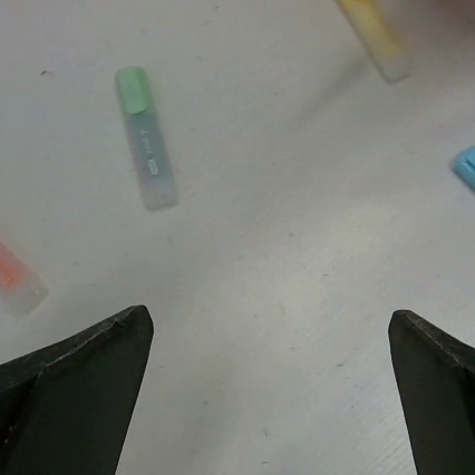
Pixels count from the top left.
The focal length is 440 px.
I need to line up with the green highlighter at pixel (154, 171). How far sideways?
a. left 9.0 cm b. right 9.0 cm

a

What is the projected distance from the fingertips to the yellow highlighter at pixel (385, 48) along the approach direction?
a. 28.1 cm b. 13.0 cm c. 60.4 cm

a

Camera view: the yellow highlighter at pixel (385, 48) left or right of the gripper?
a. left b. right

b

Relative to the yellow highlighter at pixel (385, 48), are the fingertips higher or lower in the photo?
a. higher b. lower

b

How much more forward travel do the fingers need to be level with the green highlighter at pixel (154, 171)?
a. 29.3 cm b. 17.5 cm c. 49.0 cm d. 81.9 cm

b

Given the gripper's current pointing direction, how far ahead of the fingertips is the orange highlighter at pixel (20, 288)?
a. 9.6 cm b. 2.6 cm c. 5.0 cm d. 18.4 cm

a

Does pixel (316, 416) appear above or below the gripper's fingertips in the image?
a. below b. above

a

